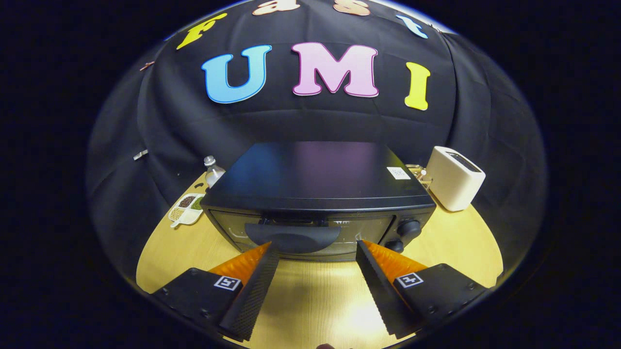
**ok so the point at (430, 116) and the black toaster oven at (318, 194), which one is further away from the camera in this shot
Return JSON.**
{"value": "point at (430, 116)"}

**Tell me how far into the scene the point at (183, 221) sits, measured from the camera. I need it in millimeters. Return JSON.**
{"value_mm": 334}

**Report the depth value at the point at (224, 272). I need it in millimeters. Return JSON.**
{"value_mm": 80}

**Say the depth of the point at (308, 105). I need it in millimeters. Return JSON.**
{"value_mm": 603}

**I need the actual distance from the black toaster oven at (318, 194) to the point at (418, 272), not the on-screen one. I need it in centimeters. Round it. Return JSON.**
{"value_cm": 14}

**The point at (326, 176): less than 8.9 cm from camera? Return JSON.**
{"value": false}

